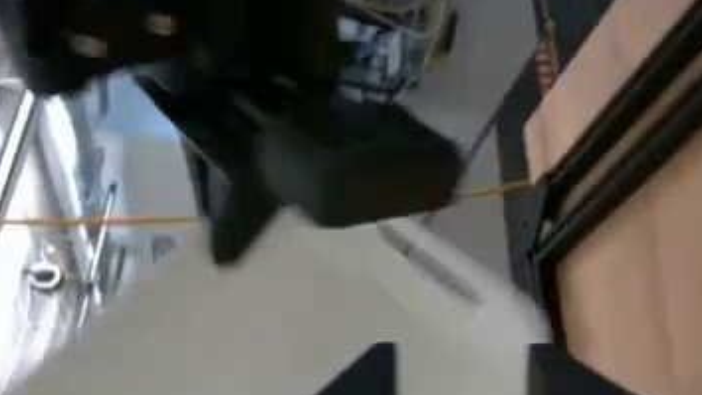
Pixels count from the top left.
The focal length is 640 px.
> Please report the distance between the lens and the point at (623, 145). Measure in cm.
That's 50.1 centimetres.
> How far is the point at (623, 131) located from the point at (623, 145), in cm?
Looks like 1.3 centimetres.
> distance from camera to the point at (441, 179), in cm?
I'd say 17.7 centimetres.
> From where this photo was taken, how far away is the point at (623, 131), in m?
Around 0.507 metres.
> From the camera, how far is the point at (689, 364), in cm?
39.6 centimetres, roughly.
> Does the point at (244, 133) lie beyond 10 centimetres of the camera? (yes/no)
Yes
